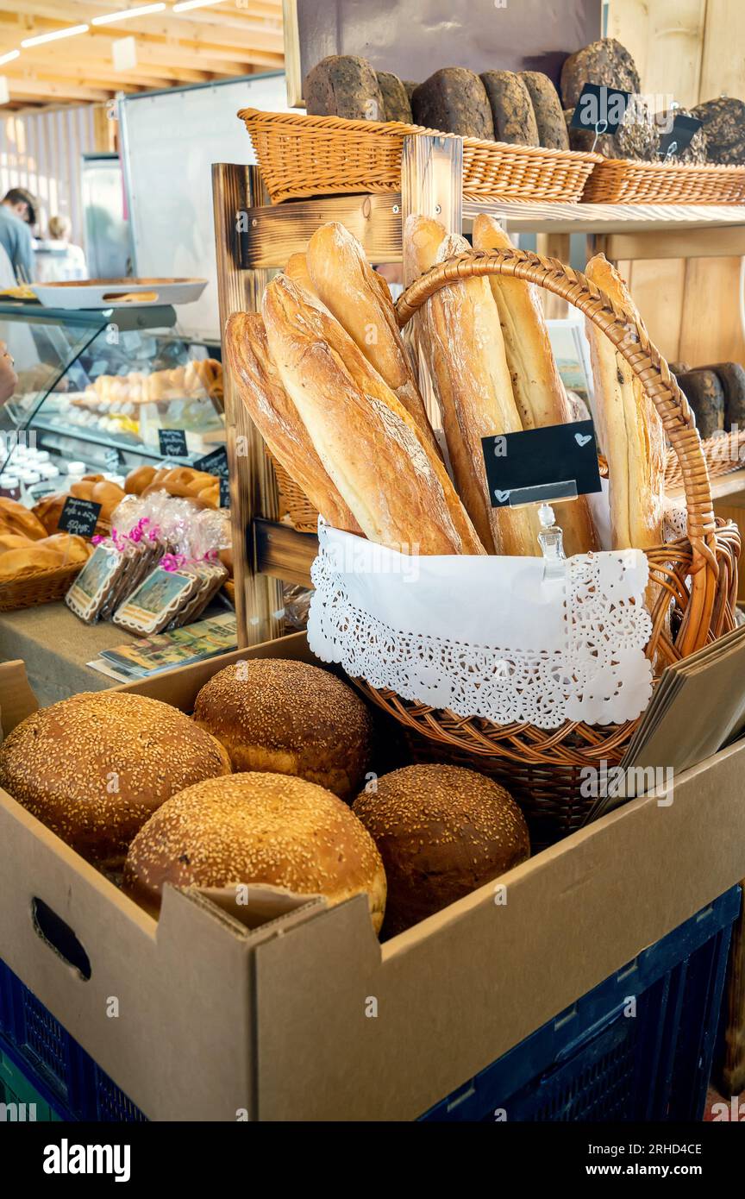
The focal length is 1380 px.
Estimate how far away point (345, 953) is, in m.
1.090
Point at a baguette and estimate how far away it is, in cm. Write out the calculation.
Position in the image: (533, 372)
Edge pixels: (488, 216), (585, 552)
Size in the image = √((585 − 488)² + (552 − 216)²) = 350 px
Actual size ≈ 41.2 cm
Distance from the camera = focal length × actual size ÷ size in the image = 1380 × 41.2 ÷ 350 = 162.4 cm
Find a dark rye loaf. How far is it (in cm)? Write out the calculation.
Position in the image: (454, 103)
Edge pixels: (417, 88), (492, 122)
Size in the image = √((492 − 417)² + (122 − 88)²) = 82 px
Actual size ≈ 12.1 cm
Distance from the camera = focal length × actual size ÷ size in the image = 1380 × 12.1 ÷ 82 = 203.6 cm
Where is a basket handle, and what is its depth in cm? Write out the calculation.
Position in the image: (640, 366)
Edge pixels: (503, 251), (715, 581)
Size in the image = √((715 − 503)² + (581 − 251)²) = 392 px
Actual size ≈ 40.9 cm
Distance from the camera = focal length × actual size ÷ size in the image = 1380 × 40.9 ÷ 392 = 144.0 cm
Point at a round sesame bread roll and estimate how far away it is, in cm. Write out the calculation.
Position in the image: (255, 843)
Edge pixels: (135, 838), (375, 848)
Size in the image = √((375 − 135)² + (848 − 838)²) = 240 px
Actual size ≈ 21.3 cm
Distance from the camera = focal length × actual size ÷ size in the image = 1380 × 21.3 ÷ 240 = 122.5 cm
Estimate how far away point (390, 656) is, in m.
1.501
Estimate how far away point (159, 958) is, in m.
1.118
